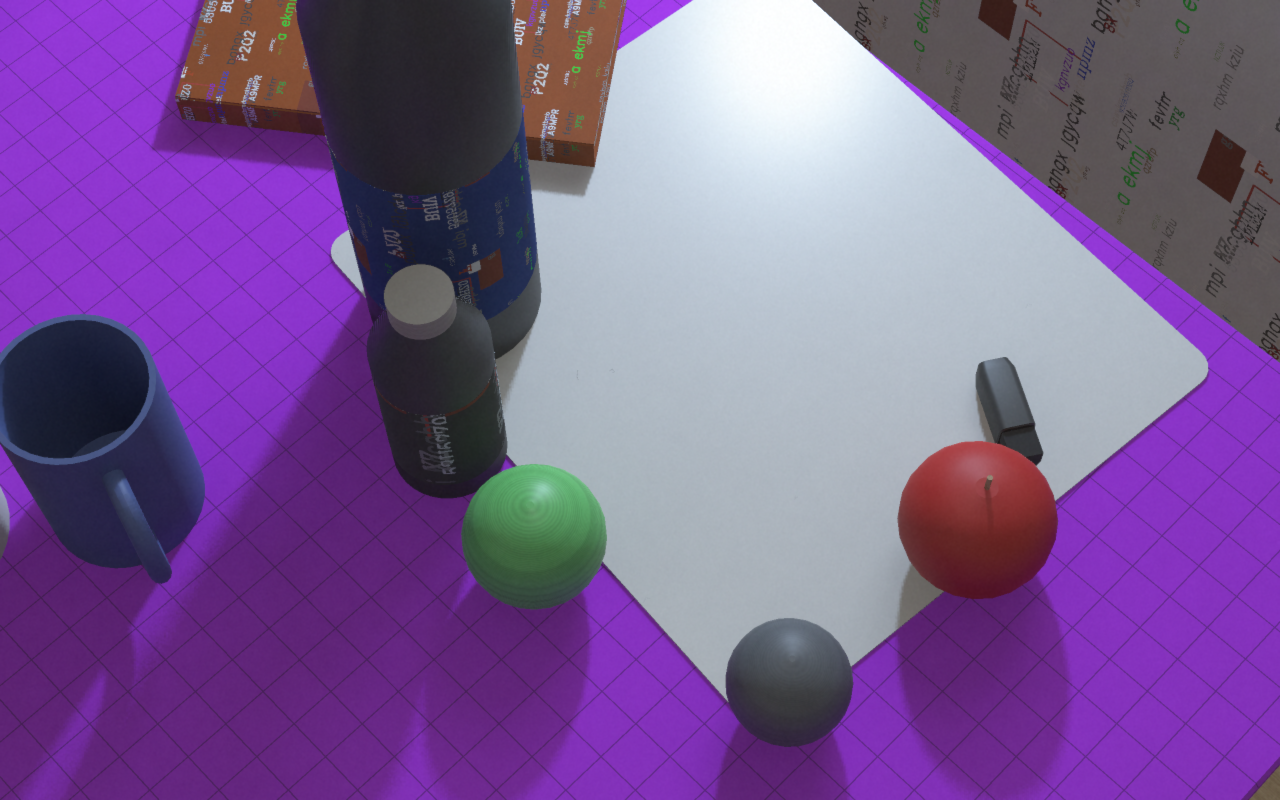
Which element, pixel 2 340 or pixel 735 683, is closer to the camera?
pixel 735 683

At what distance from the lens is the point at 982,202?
42.64 inches

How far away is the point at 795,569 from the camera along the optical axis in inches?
38.82

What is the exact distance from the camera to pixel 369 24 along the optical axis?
2.696 ft

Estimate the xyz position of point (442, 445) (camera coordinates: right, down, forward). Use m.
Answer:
(-0.090, 0.021, 0.957)

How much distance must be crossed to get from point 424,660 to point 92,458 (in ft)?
0.591

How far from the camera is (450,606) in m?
0.981

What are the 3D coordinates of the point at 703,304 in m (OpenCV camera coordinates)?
(0.032, -0.048, 1.056)

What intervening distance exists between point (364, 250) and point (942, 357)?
29.1 centimetres

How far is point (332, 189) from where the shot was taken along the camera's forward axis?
43.08 inches

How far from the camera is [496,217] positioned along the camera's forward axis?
37.06 inches

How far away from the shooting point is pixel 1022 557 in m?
0.932

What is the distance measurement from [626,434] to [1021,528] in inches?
8.01

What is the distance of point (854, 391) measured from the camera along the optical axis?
1.031 metres

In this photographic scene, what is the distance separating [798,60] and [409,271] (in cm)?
32.1

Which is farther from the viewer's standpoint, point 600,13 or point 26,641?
point 600,13

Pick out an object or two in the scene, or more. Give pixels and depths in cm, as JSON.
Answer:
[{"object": "ball", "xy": [789, 682], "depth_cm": 90.1}]
